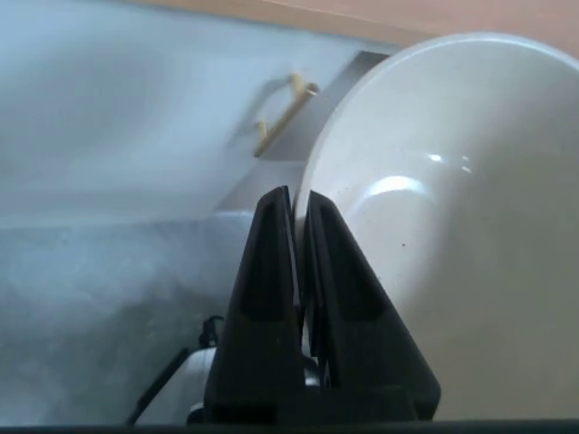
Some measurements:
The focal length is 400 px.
- how much farther is the spot at pixel column 94, row 234 compared to the spot at pixel column 28, row 220
(in centimetres) Reply in plain English.
- Roughly 18.4 cm farther from the camera.
- Find the distance between the spot at pixel column 94, row 234 and the spot at pixel column 239, row 29. (in centimetres) Reply in plain English.
- I get 72.9 cm.
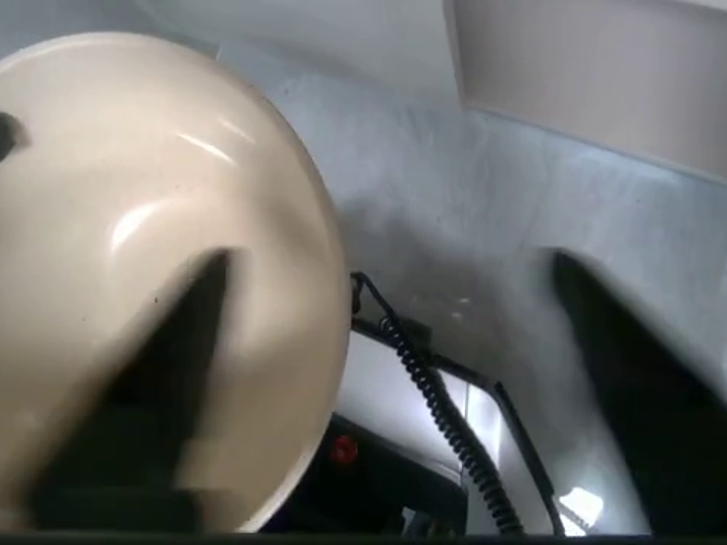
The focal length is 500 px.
- Find the distance between the spot at pixel column 721, row 327 and the spot at pixel column 461, row 140. (in centimetres) Reply in plain English.
- I get 42.4 cm.
